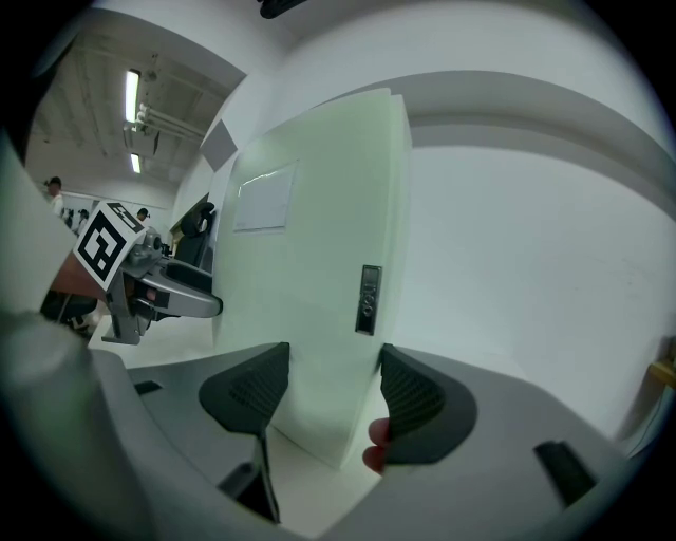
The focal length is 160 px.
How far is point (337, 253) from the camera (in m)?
0.089
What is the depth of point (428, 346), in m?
0.358
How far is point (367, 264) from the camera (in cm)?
8.0
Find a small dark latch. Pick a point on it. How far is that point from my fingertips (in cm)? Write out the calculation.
Where the fingertips would meet: pixel (328, 341), depth ~ 10.7 cm
Small dark latch: pixel (368, 300), depth ~ 7.9 cm
Forward = object depth - fingertip depth = 7.9 - 10.7 = -2.8 cm
Right of the fingertips ~ 2.2 cm
Down from the fingertips ~ -3.6 cm
Distance = sqrt(forward**2 + right**2 + down**2) = sqrt((-2.8)**2 + 2.2**2 + (-3.6)**2) = 5.1 cm
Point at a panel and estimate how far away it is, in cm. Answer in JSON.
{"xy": [316, 274], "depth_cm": 9.5}
